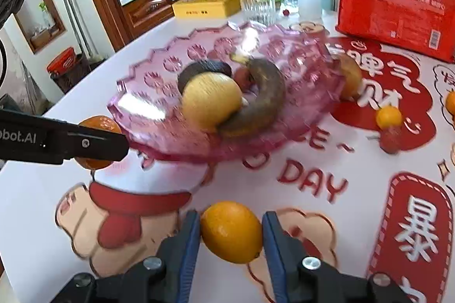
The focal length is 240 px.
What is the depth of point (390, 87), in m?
0.302
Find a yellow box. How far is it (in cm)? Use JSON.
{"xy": [206, 4], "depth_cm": 54.0}
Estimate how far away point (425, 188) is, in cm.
19.8
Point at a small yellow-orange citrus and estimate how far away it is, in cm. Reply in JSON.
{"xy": [231, 231], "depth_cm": 11.1}
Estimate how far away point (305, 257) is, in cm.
8.2
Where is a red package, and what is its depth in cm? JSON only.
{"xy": [399, 11], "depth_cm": 31.1}
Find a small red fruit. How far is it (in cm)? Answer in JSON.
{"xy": [390, 140], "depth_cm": 22.0}
